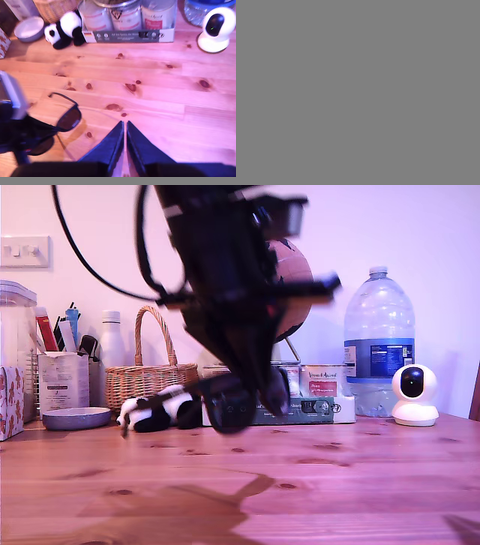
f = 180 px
From this vantage point, how far off is pixel 216,15? A rough figure will do. 453 millimeters.
Does the cardboard tray at 129,35 lie farther from the camera than pixel 168,2? True or false? true
Please tell me whether pixel 23,102 or pixel 171,16 is farther from the camera. pixel 171,16
i need the depth for pixel 162,64
A rough figure will do. The camera is 536 millimeters from pixel 162,64.
Is pixel 105,117 less than 300 millimeters from the camera? True or false? false
At what distance from the camera does pixel 206,87 appear? A rough figure will do. Somewhere near 467 millimeters.
